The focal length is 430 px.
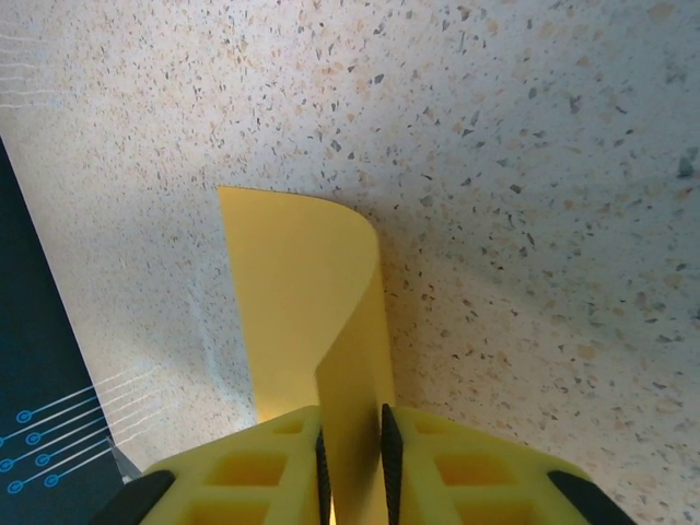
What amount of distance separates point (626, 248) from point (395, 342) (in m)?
0.083

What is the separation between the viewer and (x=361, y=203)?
0.148 m

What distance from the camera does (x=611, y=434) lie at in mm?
111

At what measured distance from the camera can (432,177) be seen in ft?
0.410

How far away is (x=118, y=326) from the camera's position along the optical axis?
1.400 feet

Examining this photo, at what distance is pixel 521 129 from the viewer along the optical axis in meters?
0.104

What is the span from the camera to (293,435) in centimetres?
7.4

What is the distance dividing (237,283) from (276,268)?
0.135 feet

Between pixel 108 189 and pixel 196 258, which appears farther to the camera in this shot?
pixel 108 189

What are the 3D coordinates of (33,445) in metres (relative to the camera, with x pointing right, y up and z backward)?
(-0.468, -0.263, -0.623)

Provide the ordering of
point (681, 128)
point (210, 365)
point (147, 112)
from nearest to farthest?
point (681, 128)
point (147, 112)
point (210, 365)

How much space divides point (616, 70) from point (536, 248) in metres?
0.043

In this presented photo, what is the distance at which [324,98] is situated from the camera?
14.5 centimetres

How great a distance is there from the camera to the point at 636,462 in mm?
108

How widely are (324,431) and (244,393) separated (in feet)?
0.672

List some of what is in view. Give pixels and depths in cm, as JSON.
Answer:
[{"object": "bench", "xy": [492, 164], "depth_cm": 11.1}]

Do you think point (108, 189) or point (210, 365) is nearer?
point (210, 365)

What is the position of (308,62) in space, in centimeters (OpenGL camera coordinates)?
(-1.4, 6.9, -14.5)
